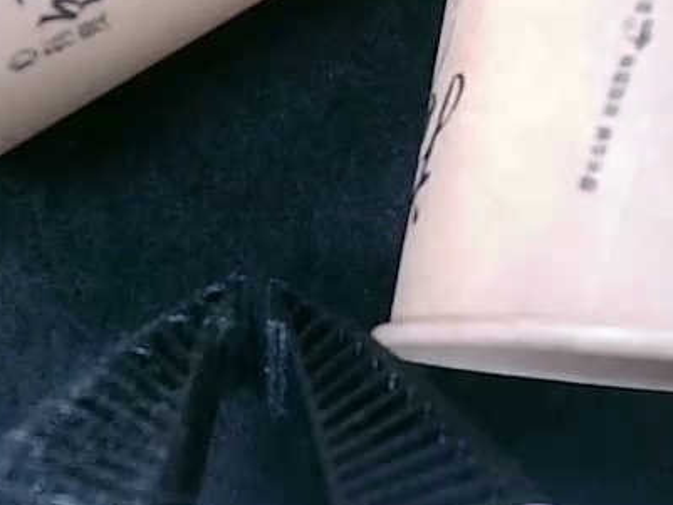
[request] Estimate the camera's range to the point at <175, 26>.
[reply] 107 mm
[request] Tell me how far into the scene the point at <631, 442> sits, measured from the camera.
[reply] 158 mm
[request] Tell me if the point at <376, 128> is nearer to the camera than 250 mm. True or false?
[reply] true
[request] How far does the point at <136, 260> lie from the point of view of this shot?
[reply] 140 mm
[request] I want to know how far the point at <190, 239> is from the camera.
[reply] 142 mm
[request] Along the viewing direction, how far away is the point at <363, 245>?
[reply] 148 mm
[request] Give me the range from the camera to the point at <610, 443>.
[reply] 157 mm
